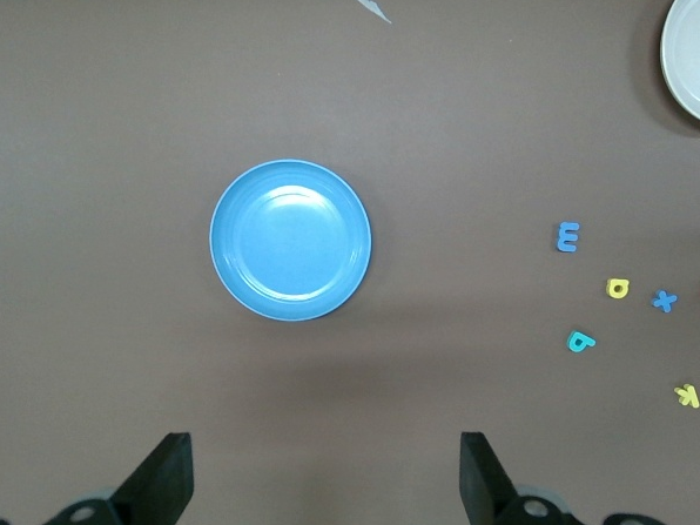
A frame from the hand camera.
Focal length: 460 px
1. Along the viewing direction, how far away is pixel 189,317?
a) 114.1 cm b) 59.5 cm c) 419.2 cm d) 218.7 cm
b) 59.5 cm
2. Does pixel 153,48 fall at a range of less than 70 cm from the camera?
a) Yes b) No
a) Yes
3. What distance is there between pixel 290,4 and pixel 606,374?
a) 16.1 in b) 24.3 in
b) 24.3 in
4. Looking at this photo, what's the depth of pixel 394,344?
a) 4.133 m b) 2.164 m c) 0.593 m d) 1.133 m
c) 0.593 m
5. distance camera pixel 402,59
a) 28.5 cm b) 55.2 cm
b) 55.2 cm
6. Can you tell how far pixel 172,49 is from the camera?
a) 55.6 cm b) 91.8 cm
a) 55.6 cm
